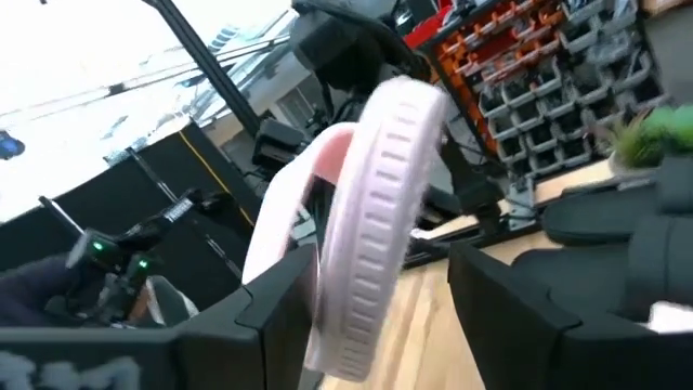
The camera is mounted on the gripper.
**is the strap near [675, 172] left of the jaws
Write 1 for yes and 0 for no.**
0

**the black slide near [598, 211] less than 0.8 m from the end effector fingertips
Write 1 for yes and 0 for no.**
1

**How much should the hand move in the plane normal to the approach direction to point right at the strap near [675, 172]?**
right by 30 cm, then down by 4 cm

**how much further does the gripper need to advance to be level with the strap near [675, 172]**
22 cm

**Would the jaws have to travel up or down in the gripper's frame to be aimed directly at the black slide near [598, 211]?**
down

